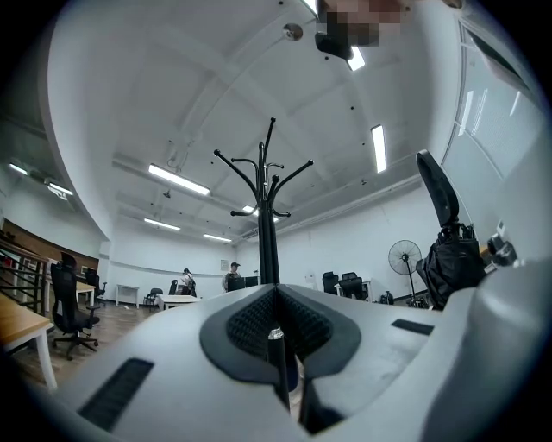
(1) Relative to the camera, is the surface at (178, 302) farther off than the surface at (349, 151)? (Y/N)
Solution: N
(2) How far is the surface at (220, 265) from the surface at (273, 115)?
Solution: approximately 6.50 m
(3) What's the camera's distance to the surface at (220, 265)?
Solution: approximately 6.13 m
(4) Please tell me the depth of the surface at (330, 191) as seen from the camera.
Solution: approximately 4.31 m
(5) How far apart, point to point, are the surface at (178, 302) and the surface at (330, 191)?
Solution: approximately 5.11 m
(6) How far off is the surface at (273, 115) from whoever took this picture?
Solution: approximately 2.15 m
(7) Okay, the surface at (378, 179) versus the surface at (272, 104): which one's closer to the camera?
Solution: the surface at (272, 104)
